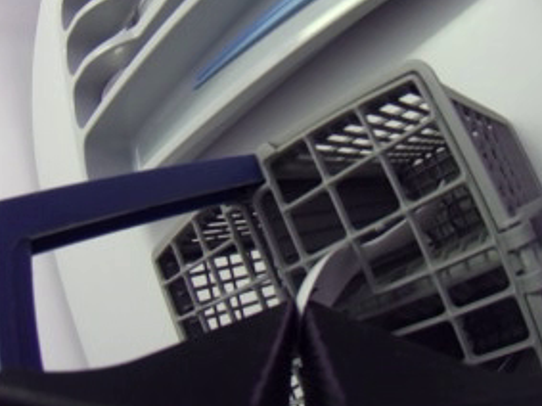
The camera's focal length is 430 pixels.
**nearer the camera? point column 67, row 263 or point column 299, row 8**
Point column 299, row 8.

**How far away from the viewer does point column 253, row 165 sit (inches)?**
6 inches.

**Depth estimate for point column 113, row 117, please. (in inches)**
14 inches.

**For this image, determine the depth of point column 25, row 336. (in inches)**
3 inches.

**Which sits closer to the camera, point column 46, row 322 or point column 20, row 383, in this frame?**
Point column 20, row 383.

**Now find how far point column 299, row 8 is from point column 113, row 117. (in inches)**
8 inches.

